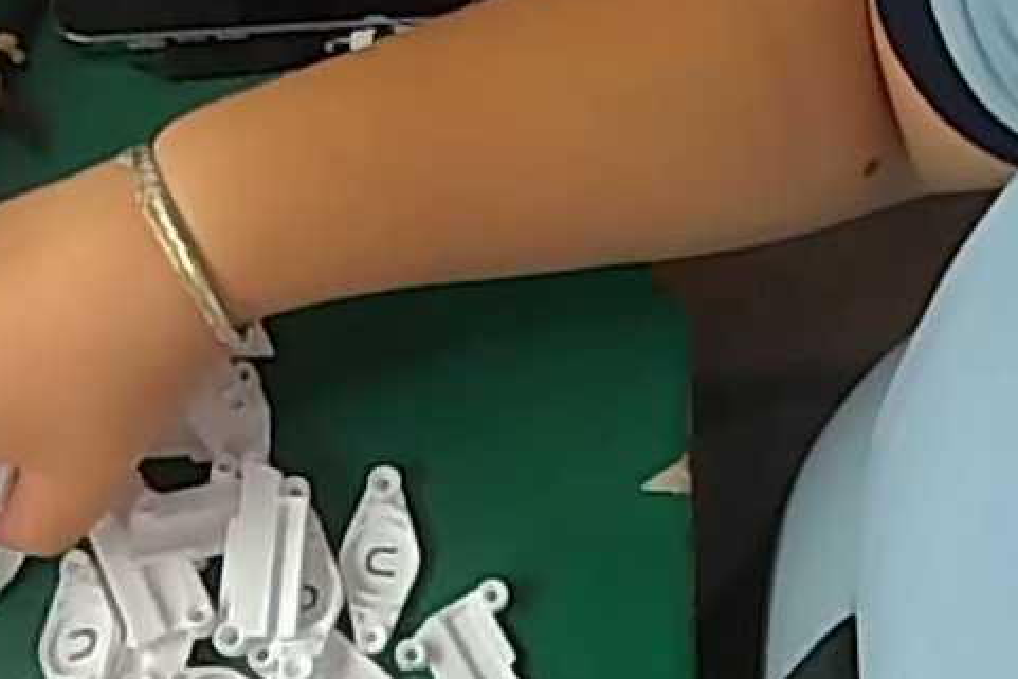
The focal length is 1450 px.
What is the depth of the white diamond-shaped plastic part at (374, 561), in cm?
43.5
